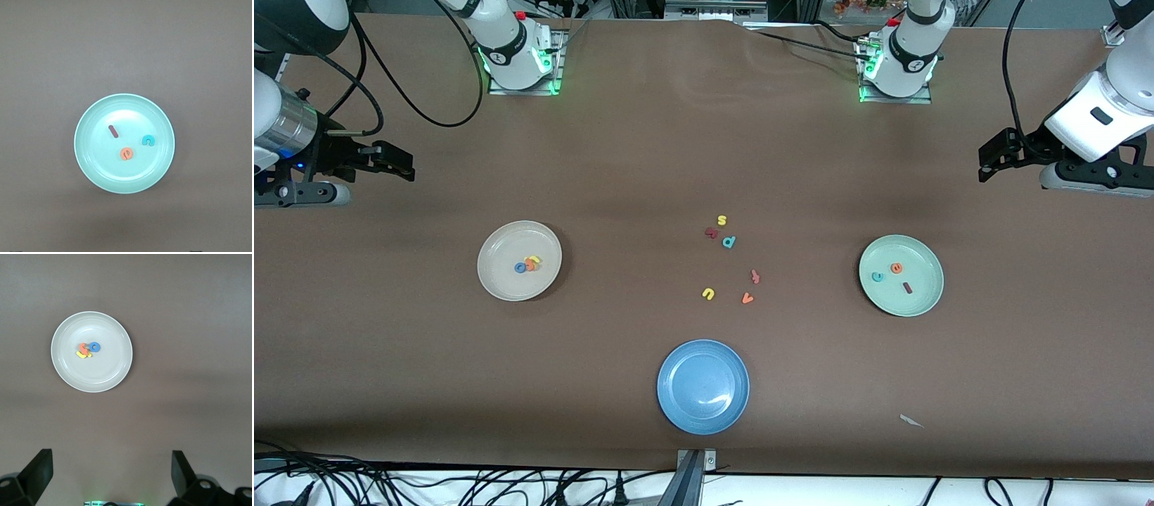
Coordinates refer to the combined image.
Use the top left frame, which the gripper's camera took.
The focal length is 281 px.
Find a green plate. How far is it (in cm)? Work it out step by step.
Position in the image: (101, 165)
Edges: (73, 143), (175, 143)
Apparent size = 175 - 73 = 102 px
True size: about 19.8 cm
Distance from the camera = focal length * true size / apparent size = 281 * 19.8 / 102 = 54.5 cm
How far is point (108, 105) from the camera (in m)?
0.554
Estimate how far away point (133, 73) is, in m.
0.558
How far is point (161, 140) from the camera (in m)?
0.562
